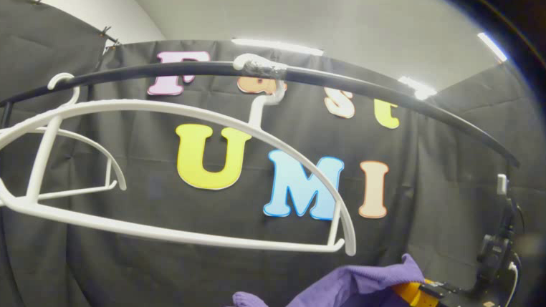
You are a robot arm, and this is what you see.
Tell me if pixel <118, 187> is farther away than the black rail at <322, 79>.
Yes

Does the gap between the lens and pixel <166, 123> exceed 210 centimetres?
No

